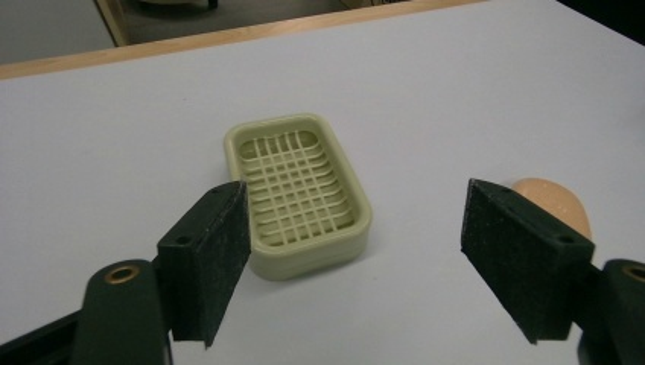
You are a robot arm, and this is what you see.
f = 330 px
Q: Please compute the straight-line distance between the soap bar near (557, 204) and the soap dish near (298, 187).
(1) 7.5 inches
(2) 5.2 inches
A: 1
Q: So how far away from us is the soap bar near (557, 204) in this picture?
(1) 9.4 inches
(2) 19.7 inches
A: 1
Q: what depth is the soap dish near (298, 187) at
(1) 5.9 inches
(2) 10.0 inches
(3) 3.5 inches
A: 2
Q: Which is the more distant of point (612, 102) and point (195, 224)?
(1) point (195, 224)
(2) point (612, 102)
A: 2
